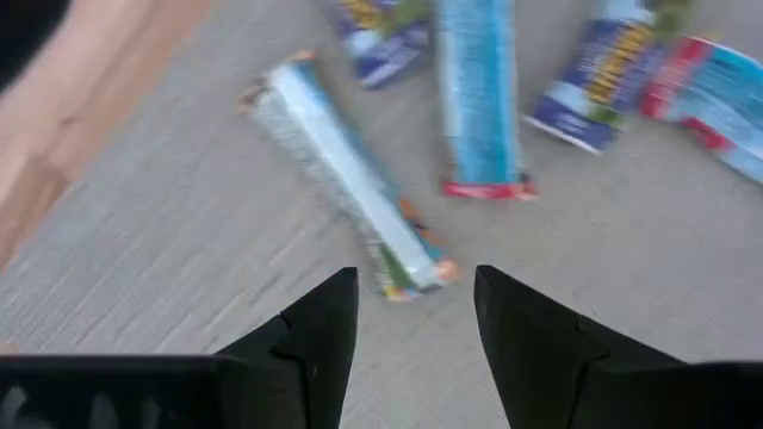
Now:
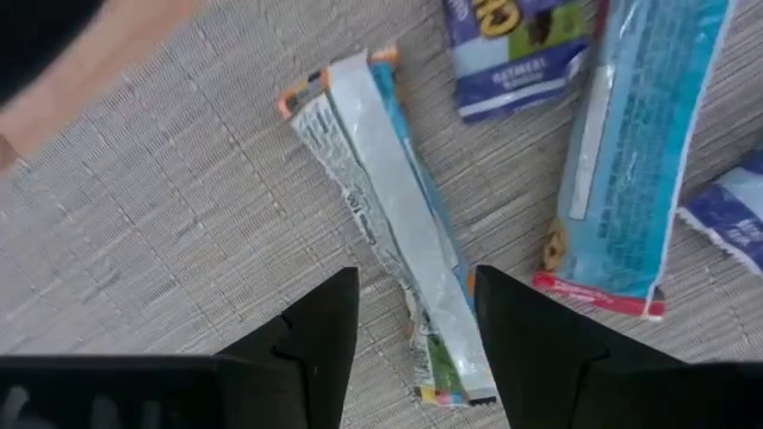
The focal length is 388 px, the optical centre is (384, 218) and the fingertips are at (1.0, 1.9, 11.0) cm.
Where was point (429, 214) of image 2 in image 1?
[362, 159]
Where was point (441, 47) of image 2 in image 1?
[340, 41]
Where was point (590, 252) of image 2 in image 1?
[470, 158]
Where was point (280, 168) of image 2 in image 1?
[252, 148]
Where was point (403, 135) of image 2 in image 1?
[330, 107]
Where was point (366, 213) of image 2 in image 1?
[318, 167]
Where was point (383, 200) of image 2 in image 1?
[325, 154]
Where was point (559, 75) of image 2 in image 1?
[417, 44]
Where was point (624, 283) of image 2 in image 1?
[499, 175]
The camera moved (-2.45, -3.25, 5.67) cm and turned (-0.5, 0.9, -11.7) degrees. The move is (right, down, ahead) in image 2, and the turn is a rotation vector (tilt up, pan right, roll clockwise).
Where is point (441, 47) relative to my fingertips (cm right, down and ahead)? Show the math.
Same point in image 1: (340, 41)
Lens distortion: small
Corrected for the turn = (340, 41) rotated by (0.5, -0.9, 11.7) degrees = (371, 31)
Parallax in x = 371 - 441 = -70 px
Pixels from centre = 371 - 384 = -13 px
Depth = (focal length * move right - pixels from centre * move ahead) / parallax = (388 * (-2.45) - (-13) * 5.67) / (-70) = (-950.6 - (-73.71)) / (-70) = -876.89 / (-70) = 12.5 cm
Right of the camera = (x - centre x) * depth / focal length = (441 - 384) * 12.5 / 388 = 1.8 cm
Down from the camera = (y - centre y) * depth / focal length = (47 - 218) * 12.5 / 388 = -5.5 cm
From the fingertips = (right, down, depth) - fingertips = (1.8, -5.5, 12.5) - (1.0, 1.9, 11.0) = (0.8, -7.4, 1.5) cm
Between the fingers? no
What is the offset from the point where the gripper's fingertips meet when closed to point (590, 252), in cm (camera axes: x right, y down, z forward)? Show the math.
Same point in image 1: (470, 158)
Lens distortion: small
Corrected for the turn = (470, 158) rotated by (0.5, -0.9, 11.7) degrees = (474, 173)
Parallax in x = 474 - 590 = -116 px
Pixels from centre = 474 - 384 = 90 px
Depth = (focal length * move right - pixels from centre * move ahead) / parallax = (388 * (-2.45) - 90 * 5.67) / (-116) = (-950.6 - 510.3) / (-116) = -1460.9 / (-116) = 12.6 cm
Right of the camera = (x - centre x) * depth / focal length = (590 - 384) * 12.6 / 388 = 6.7 cm
Down from the camera = (y - centre y) * depth / focal length = (252 - 218) * 12.6 / 388 = 1.1 cm
From the fingertips = (right, down, depth) - fingertips = (6.7, 1.1, 12.6) - (1.0, 1.9, 11.0) = (5.7, -0.8, 1.6) cm
Between the fingers? no
